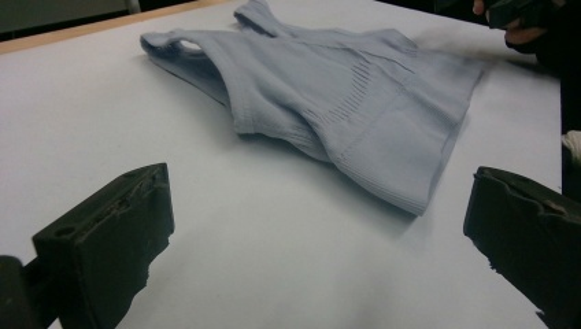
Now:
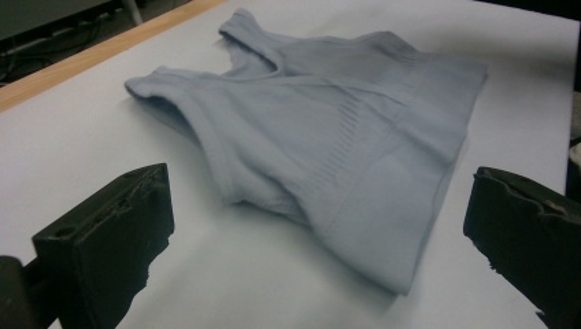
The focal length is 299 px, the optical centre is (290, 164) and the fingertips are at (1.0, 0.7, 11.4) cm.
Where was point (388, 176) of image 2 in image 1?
[399, 125]
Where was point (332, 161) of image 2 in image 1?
[346, 105]
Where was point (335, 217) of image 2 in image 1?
[350, 144]
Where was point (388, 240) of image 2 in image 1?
[402, 169]
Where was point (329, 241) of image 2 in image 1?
[345, 163]
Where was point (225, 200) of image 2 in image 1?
[240, 127]
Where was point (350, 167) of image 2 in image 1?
[363, 112]
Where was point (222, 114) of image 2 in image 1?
[242, 53]
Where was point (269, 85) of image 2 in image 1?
[287, 41]
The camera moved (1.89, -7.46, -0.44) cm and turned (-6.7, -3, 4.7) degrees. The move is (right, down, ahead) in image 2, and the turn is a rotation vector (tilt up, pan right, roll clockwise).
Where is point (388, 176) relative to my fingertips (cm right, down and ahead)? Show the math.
Same point in image 1: (399, 125)
Lens distortion: small
Corrected for the turn = (399, 125) rotated by (6.7, 3, -4.7) degrees = (415, 78)
Disparity in y = 78 - 176 = -98 px
Pixels from centre = 78 - 164 = -86 px
Depth = (focal length × move down - pixels from centre × move ahead) / disparity = (299 × (-7.46) - (-86) × (-0.44)) / (-98) = (-2230.54 - 37.84) / (-98) = -2268.38 / (-98) = 23.1 cm
Right of the camera = (x - centre x) × depth / focal length = (388 - 290) × 23.1 / 299 = 7.6 cm
Down from the camera = (y - centre y) × depth / focal length = (176 - 164) × 23.1 / 299 = 0.9 cm
From the fingertips = (right, down, depth) - fingertips = (7.6, 0.9, 23.1) - (1.0, 0.7, 11.4) = (6.6, 0.2, 11.7) cm
Between the fingers? no
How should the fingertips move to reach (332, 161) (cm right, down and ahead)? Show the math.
Same point in image 1: (346, 105)
Lens distortion: small
Corrected for the turn = (346, 105) rotated by (6.7, 3, -4.7) degrees = (358, 61)
Disparity in y = 61 - 161 = -100 px
Pixels from centre = 61 - 164 = -103 px
Depth = (focal length × move down - pixels from centre × move ahead) / disparity = (299 × (-7.46) - (-103) × (-0.44)) / (-100) = (-2230.54 - 45.32) / (-100) = -2275.86 / (-100) = 22.8 cm
Right of the camera = (x - centre x) × depth / focal length = (332 - 290) × 22.8 / 299 = 3.2 cm
Down from the camera = (y - centre y) × depth / focal length = (161 - 164) × 22.8 / 299 = -0.2 cm
From the fingertips = (right, down, depth) - fingertips = (3.2, -0.2, 22.8) - (1.0, 0.7, 11.4) = (2.2, -0.9, 11.4) cm
Between the fingers? no
